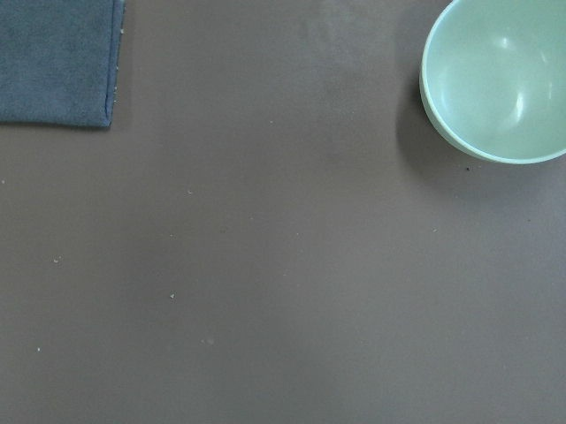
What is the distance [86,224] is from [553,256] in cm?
39.4

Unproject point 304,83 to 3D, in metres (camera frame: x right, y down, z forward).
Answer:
(0.018, -0.109, 0.350)

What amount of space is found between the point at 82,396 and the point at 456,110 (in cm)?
39.6

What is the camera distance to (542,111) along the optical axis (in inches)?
12.66

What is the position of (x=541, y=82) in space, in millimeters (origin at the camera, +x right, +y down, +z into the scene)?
(206, -103, 326)

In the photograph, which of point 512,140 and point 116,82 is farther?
point 116,82

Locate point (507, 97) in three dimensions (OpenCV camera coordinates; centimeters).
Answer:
(18.4, -9.3, 33.6)

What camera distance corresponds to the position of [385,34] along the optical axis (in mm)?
349

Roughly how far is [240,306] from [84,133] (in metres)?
0.202

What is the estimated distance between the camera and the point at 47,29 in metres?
0.350

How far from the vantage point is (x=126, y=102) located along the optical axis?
0.356 meters

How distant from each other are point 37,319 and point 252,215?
206mm

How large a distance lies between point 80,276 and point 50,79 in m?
0.170

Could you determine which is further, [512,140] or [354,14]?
[354,14]

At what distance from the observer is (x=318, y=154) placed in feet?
1.140

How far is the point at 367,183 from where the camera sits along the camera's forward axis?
13.59 inches

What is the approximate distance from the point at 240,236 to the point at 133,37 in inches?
7.79

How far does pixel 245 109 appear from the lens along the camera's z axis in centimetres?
35.1

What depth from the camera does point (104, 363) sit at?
1.139ft

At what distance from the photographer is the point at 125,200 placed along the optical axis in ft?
1.156
